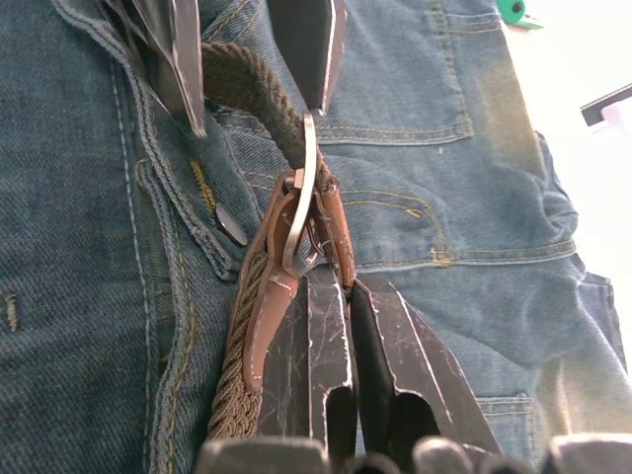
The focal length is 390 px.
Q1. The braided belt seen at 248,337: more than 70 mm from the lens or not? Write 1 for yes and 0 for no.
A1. 1

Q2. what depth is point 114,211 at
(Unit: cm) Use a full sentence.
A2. Seen from the camera, point 114,211 lies at a depth of 12.1 cm.

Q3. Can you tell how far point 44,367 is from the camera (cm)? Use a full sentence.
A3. The camera is separated from point 44,367 by 10.1 cm.

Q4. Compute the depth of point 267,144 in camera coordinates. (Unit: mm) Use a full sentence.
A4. The depth of point 267,144 is 164 mm.

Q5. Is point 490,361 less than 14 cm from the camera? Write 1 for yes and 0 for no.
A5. 0

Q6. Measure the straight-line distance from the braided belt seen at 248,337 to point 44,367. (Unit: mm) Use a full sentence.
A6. The braided belt seen at 248,337 and point 44,367 are 54 mm apart.

